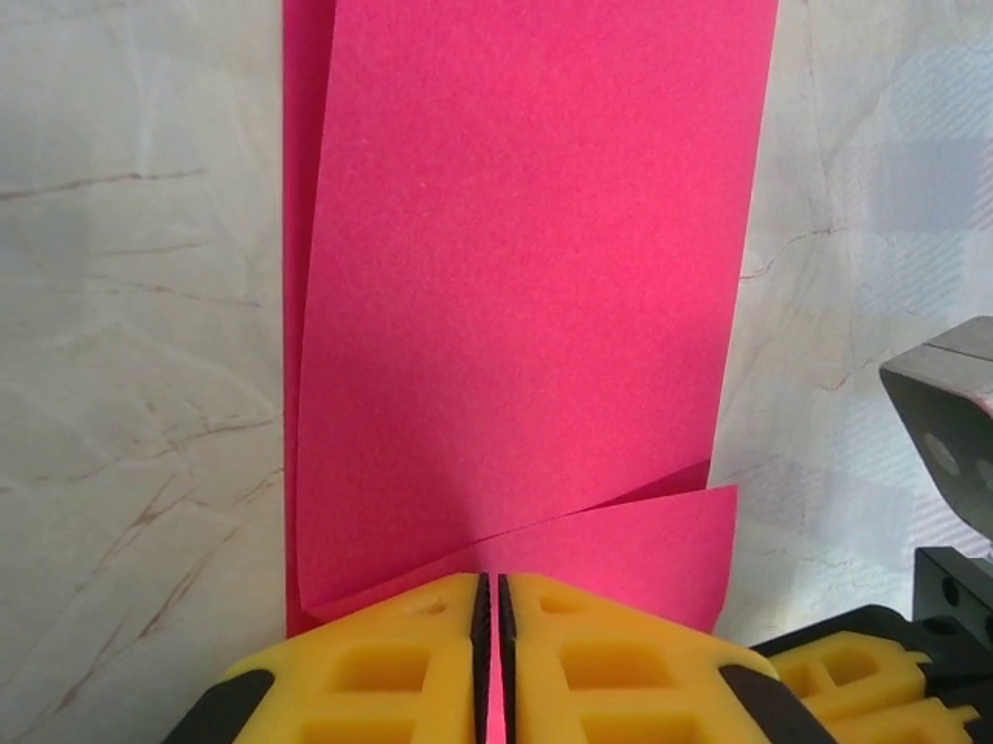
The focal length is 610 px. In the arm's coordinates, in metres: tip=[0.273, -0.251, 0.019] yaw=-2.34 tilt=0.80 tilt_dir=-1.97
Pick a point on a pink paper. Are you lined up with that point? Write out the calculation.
Pink paper: pixel (536, 179)
Where the gripper would land if lowered vertically: (478, 595)
Offset right in the picture ~ 0.011 m
Offset up in the picture ~ 0.063 m
Picture right, in the arm's axes = (cos(yaw), sin(yaw)) = (cos(-2.34), sin(-2.34)) = (-0.696, -0.718)
Picture up, in the arm's axes = (-sin(yaw), cos(yaw)) = (0.718, -0.696)
Move = offset right * picture right + offset up * picture up = 0.011 * (-0.696, -0.718) + 0.063 * (0.718, -0.696) = (0.038, -0.052) m
Goal = tip + move = (0.273, -0.251) + (0.038, -0.052) = (0.311, -0.303) m
Length of the move = sqrt(0.038**2 + (-0.052)**2) = 0.064 m
Lined up (within 0.02 m)? 0.064 >= 0.02, so no
